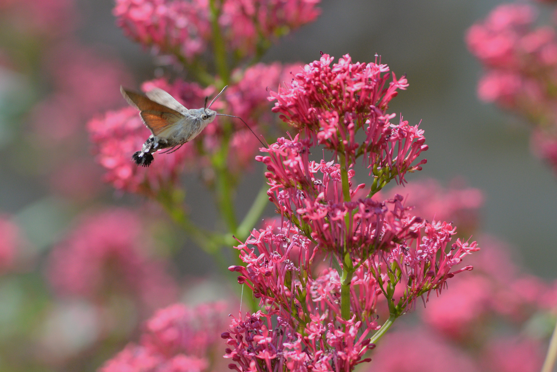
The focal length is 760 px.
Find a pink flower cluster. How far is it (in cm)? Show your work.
Pixel: (196, 151)
Edge pixels: (101, 163), (293, 68)
Size in the image = sqrt((293 - 101)**2 + (163 - 68)**2) = 214 px
Physical size ~ 7.5 cm
Distance = focal length * physical size / size in the image = 760 * 7.5 / 214 = 26.6 cm
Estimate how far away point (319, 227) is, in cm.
17.7
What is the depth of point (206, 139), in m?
0.262
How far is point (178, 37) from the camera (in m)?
0.262
